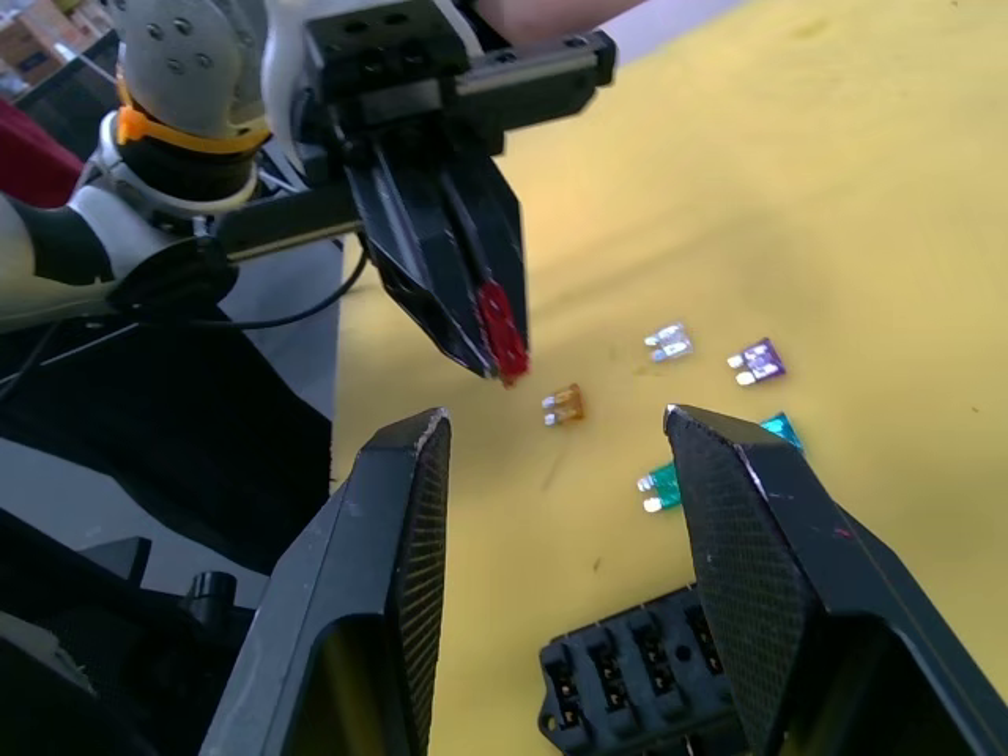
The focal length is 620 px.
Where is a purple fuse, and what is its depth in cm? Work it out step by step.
Pixel: (761, 361)
Opposite edges: (736, 375), (777, 354)
Size in the image = √((777 − 736)² + (375 − 354)²) = 46 px
True size ≈ 1.9 cm
Distance = focal length × true size / size in the image = 620 × 1.9 / 46 = 25.6 cm
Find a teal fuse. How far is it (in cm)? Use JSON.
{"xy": [659, 484], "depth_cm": 24.3}
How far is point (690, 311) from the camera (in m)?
0.293
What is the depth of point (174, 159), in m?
0.252
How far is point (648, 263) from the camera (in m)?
0.321
